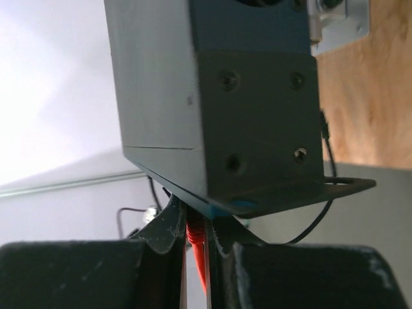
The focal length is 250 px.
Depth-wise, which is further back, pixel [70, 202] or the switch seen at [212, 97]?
Pixel [70, 202]
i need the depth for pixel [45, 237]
99 cm
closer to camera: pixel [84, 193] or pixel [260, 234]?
Pixel [260, 234]
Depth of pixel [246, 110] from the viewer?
9 cm
